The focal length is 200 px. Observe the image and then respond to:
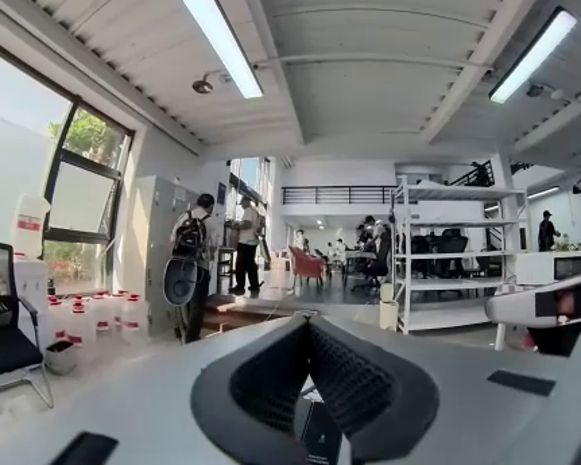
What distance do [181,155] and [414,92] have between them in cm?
350.7

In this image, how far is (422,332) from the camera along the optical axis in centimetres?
214.6

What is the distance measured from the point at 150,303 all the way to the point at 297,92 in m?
2.974

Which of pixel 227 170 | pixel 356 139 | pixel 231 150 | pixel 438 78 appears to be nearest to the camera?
pixel 438 78

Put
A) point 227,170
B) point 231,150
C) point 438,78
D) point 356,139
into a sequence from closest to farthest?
point 438,78 < point 356,139 < point 231,150 < point 227,170

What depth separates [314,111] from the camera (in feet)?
7.996

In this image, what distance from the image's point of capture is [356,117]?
2.492 m

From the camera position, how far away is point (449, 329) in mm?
2063

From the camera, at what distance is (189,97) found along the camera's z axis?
2172mm

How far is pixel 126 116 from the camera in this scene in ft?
6.543

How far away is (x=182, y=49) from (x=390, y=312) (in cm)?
372.1

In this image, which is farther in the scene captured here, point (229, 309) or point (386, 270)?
point (386, 270)

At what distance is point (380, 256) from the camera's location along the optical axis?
352.2 centimetres

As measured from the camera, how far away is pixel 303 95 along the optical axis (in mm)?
2134

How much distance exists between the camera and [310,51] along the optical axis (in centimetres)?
151.1

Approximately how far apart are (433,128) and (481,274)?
2.500 meters

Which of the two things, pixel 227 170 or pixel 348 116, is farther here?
pixel 227 170

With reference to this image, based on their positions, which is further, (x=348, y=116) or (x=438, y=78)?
(x=348, y=116)

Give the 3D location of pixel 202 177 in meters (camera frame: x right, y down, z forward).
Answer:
(-1.675, -1.034, 3.648)

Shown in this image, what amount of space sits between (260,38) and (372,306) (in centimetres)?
325.3

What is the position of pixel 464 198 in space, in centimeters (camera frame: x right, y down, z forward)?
(257.4, -47.3, 239.8)

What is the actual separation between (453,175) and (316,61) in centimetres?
571.4

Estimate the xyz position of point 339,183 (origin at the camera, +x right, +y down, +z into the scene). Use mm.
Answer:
(1213, -1219, 4914)
